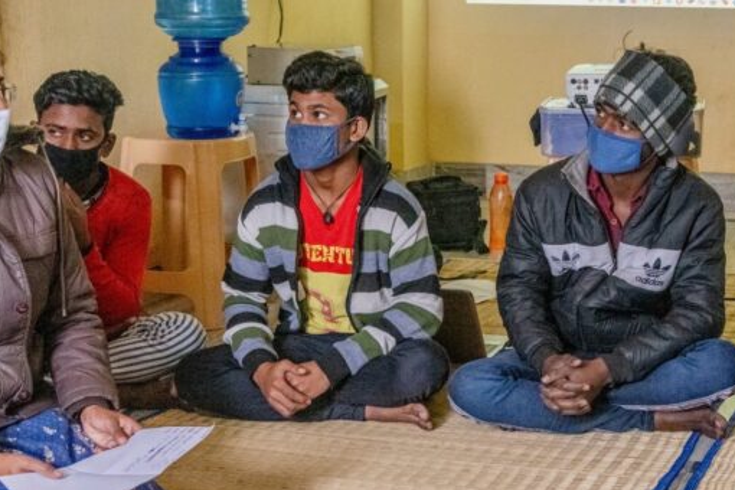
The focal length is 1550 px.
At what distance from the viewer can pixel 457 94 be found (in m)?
6.38

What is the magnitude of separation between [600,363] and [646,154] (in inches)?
17.1

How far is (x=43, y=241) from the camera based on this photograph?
8.70 ft

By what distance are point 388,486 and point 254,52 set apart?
2412 millimetres

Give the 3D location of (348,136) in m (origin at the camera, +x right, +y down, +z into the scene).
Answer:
(-0.04, -0.22, 3.22)

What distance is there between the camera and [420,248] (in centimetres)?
328

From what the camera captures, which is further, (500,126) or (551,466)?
(500,126)

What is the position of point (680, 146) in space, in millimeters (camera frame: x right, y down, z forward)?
(641, -203, 3132)

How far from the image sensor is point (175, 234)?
432 cm

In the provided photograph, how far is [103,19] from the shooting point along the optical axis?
14.4 feet

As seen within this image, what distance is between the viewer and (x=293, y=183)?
10.9 feet

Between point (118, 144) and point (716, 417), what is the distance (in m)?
2.01

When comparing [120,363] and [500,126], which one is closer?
[120,363]

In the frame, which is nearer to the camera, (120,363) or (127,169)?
(120,363)

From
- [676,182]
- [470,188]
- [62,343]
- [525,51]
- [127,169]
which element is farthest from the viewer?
[525,51]

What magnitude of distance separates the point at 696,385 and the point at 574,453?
0.29 m

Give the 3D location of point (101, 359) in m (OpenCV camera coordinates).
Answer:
(-0.45, 0.20, 2.69)

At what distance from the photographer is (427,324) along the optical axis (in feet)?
10.8

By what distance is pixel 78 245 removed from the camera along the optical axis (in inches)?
120

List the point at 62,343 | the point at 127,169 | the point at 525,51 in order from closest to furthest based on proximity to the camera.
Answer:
1. the point at 62,343
2. the point at 127,169
3. the point at 525,51

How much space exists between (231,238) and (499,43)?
2022 millimetres

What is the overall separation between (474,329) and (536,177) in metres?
0.50

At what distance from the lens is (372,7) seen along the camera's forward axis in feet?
20.2
